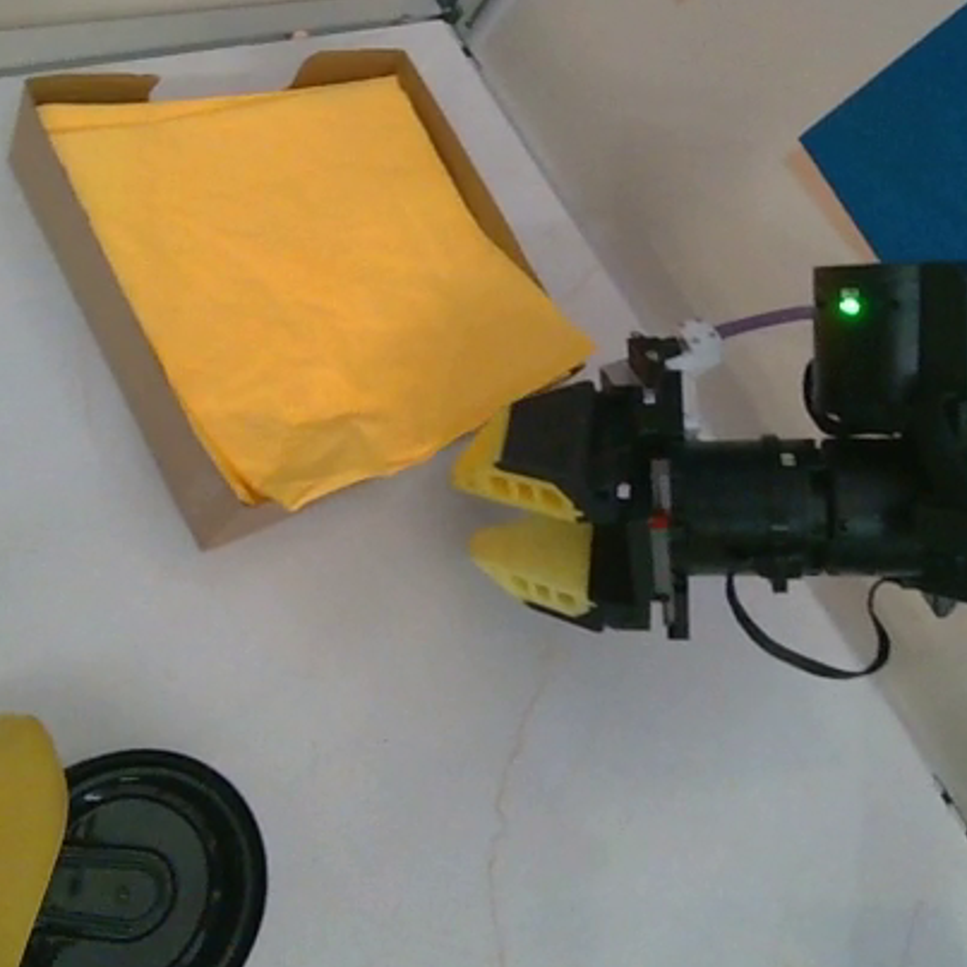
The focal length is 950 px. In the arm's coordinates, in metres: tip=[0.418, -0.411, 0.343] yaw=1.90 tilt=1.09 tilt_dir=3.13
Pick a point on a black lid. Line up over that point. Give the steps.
Black lid: at (159, 886)
Spot straight below the gripper: (32, 911)
Gap right in the picture ≈ 0.034 m
Gap up in the picture ≈ 0.007 m
Picture right, in the arm's axes = (cos(yaw), sin(yaw)) = (cos(1.90), sin(1.90)) = (-0.323, 0.946)
Picture up, in the arm's axes = (-sin(yaw), cos(yaw)) = (-0.946, -0.323)
Move = gap right × picture right + gap up × picture up = 0.034 × (-0.323, 0.946) + 0.007 × (-0.946, -0.323) = (-0.018, 0.030) m
Goal = tip + move = (0.418, -0.411) + (-0.018, 0.030) = (0.400, -0.381) m
Distance to move = √((-0.018)² + 0.030²) = 0.035 m
Lined up before the move (within 0.02 m)? 0.035 ≥ 0.02, so no
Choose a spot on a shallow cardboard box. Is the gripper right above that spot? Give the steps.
Shallow cardboard box: at (217, 519)
Spot straight below the gripper: (32, 911)
Gap right in the picture ≈ 0.032 m
Gap up in the picture ≈ 0.144 m
Picture right, in the arm's axes = (cos(yaw), sin(yaw)) = (cos(1.90), sin(1.90)) = (-0.323, 0.946)
Picture up, in the arm's axes = (-sin(yaw), cos(yaw)) = (-0.946, -0.323)
Move = gap right × picture right + gap up × picture up = 0.032 × (-0.323, 0.946) + 0.144 × (-0.946, -0.323) = (-0.147, -0.016) m
Goal = tip + move = (0.418, -0.411) + (-0.147, -0.016) = (0.271, -0.427) m
Distance to move = √((-0.147)² + (-0.016)²) = 0.148 m
Lined up (within 0.02 m)? 0.148 ≥ 0.02, so no
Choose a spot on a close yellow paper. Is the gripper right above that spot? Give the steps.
Close yellow paper: at (334, 317)
Spot straight below the gripper: (32, 911)
Gap right in the picture ≈ 0.067 m
Gap up in the picture ≈ 0.252 m
Picture right, in the arm's axes = (cos(yaw), sin(yaw)) = (cos(1.90), sin(1.90)) = (-0.323, 0.946)
Picture up, in the arm's axes = (-sin(yaw), cos(yaw)) = (-0.946, -0.323)
Move = gap right × picture right + gap up × picture up = 0.067 × (-0.323, 0.946) + 0.252 × (-0.946, -0.323) = (-0.260, -0.018) m
Goal = tip + move = (0.418, -0.411) + (-0.260, -0.018) = (0.158, -0.429) m
Distance to move = √((-0.260)² + (-0.018)²) = 0.261 m
Lined up (within 0.02 m)? 0.261 ≥ 0.02, so no
